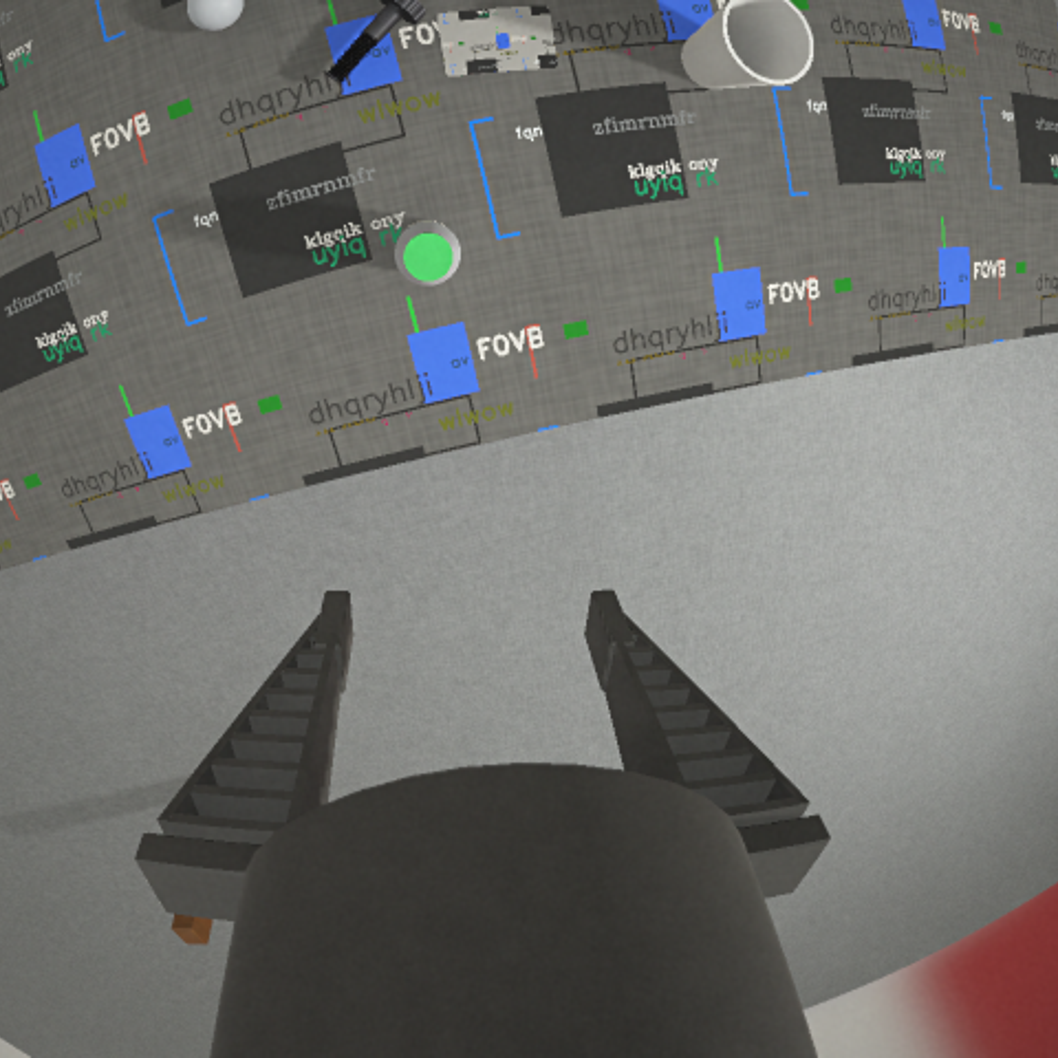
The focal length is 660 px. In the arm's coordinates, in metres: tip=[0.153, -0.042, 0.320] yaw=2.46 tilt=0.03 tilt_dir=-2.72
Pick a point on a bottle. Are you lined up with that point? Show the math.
Bottle: at (428, 252)
Going straight down, the gripper lands at: (434, 323)
Error right in the picture ≈ -0.006 m
Error up in the picture ≈ 0.065 m
Picture right, in the arm's axes = (cos(yaw), sin(yaw)) = (cos(2.46), sin(2.46)) = (-0.777, 0.630)
Picture up, in the arm's axes = (-sin(yaw), cos(yaw)) = (-0.630, -0.777)
Move = error right × picture right + error up × picture up = -0.006 × (-0.777, 0.630) + 0.065 × (-0.630, -0.777) = (-0.036, -0.054) m
Target = tip + move = (0.153, -0.042) + (-0.036, -0.054) = (0.117, -0.096) m
Distance to move = √((-0.036)² + (-0.054)²) = 0.065 m
Lined up (within 0.02 m)? 0.065 ≥ 0.02, so no
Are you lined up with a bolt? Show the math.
Bolt: at (375, 34)
Going straight down, the gripper lands at: (434, 323)
Error right in the picture ≈ -0.045 m
Error up in the picture ≈ 0.228 m
Picture right, in the arm's axes = (cos(yaw), sin(yaw)) = (cos(2.46), sin(2.46)) = (-0.777, 0.630)
Picture up, in the arm's axes = (-sin(yaw), cos(yaw)) = (-0.630, -0.777)
Move = error right × picture right + error up × picture up = -0.045 × (-0.777, 0.630) + 0.228 × (-0.630, -0.777) = (-0.109, -0.206) m
Target = tip + move = (0.153, -0.042) + (-0.109, -0.206) = (0.044, -0.248) m
Distance to move = √((-0.109)² + (-0.206)²) = 0.233 m
Lined up (within 0.02 m)? 0.233 ≥ 0.02, so no
